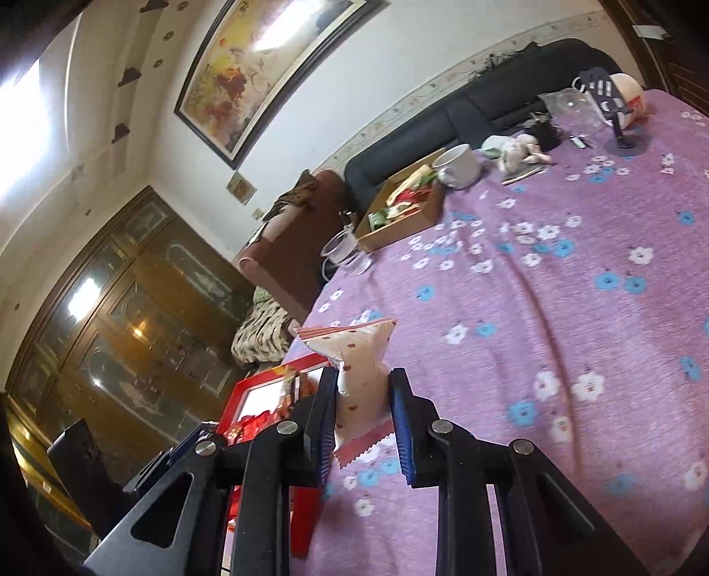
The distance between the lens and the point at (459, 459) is 0.060 m.
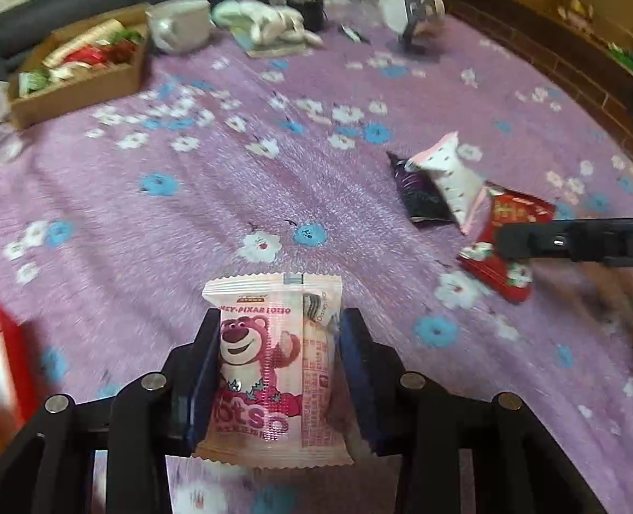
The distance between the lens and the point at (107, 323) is 0.157 m.
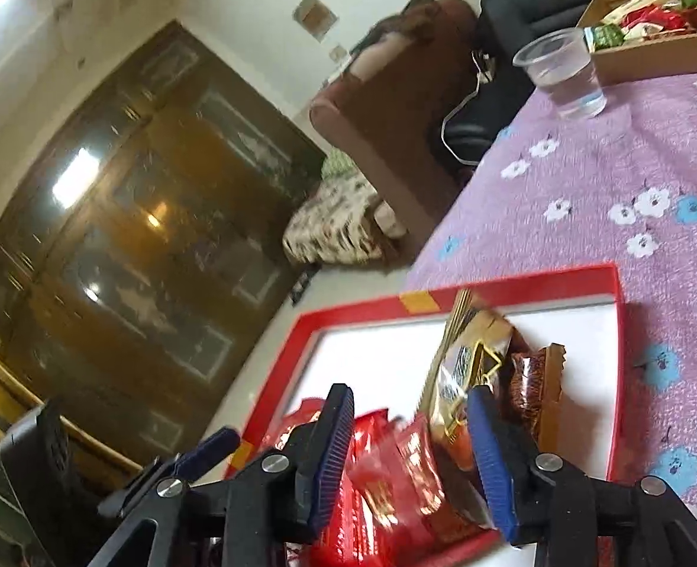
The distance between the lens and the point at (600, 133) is 0.223 m.
